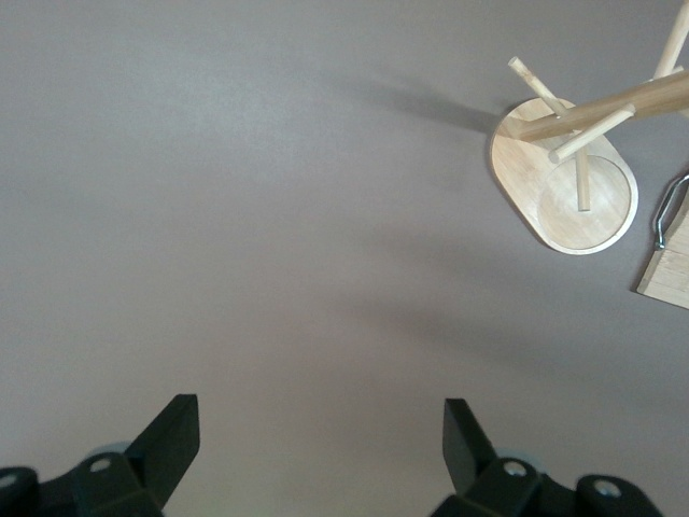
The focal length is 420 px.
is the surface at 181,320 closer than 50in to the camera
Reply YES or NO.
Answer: YES
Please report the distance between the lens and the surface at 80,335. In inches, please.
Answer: 23.9in
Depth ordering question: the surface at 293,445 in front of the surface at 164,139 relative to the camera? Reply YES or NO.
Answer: NO
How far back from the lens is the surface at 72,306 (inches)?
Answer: 23.5in
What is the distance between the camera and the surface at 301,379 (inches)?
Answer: 24.0in
